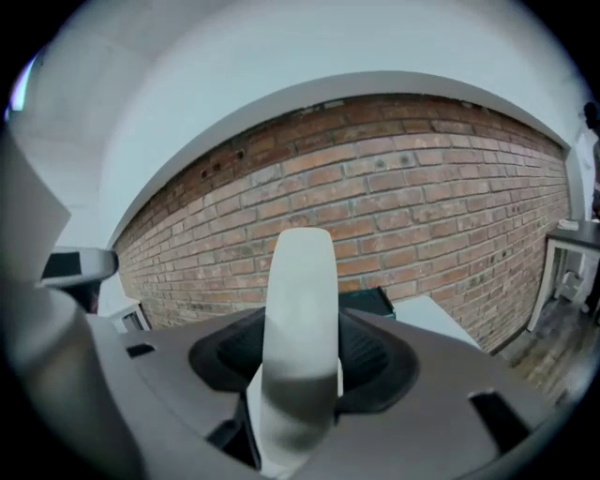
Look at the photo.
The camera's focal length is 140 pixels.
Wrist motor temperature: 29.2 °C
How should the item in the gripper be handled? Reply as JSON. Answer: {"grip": "gentle but secure", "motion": "slow and steady", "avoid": "dropping or knocking it"}
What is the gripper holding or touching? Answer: A long, pale, rounded object
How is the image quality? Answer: The view is strongly fisheye-distorted with dark corners and slightly soft detail, but the lighting is adequate.
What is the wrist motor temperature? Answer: 29.2 °C
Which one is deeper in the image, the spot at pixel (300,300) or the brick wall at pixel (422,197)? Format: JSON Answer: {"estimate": "brick wall"}
